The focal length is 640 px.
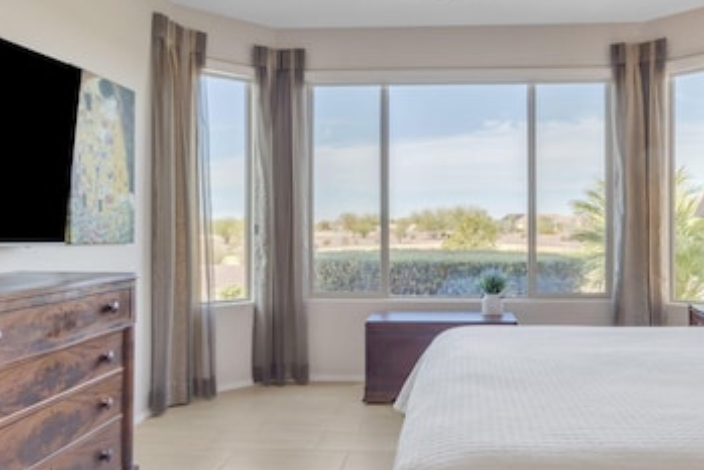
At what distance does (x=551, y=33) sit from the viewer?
4.63 metres

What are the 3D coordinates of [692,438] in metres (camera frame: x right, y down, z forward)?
(0.76, 0.46, 1.35)

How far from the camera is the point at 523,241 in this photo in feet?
15.8

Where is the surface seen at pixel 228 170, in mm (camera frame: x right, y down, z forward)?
(-893, -485, 4909)

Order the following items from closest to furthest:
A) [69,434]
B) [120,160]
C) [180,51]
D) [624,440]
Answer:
[624,440] → [69,434] → [120,160] → [180,51]

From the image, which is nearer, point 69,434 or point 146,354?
point 69,434

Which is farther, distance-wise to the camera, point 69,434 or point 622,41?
point 622,41

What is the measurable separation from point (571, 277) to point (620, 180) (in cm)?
82

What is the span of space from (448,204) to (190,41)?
7.17 ft

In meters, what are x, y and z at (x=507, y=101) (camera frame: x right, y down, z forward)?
(1.21, -1.03, 4.82)

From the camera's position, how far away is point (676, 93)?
4.40 meters

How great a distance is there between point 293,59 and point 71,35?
1.80 metres

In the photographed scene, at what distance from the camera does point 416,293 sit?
4.98 metres

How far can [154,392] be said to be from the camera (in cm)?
422

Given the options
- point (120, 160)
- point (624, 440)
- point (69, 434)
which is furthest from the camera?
point (120, 160)

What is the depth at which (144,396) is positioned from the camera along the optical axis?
4206 millimetres

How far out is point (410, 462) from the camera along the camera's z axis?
54.9 inches

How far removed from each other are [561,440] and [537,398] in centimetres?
36

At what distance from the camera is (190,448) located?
3555 millimetres

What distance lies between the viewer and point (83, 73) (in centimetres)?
339

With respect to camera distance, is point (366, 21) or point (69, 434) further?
point (366, 21)

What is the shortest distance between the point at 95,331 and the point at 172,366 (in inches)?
78.3

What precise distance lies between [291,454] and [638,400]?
2.12 metres
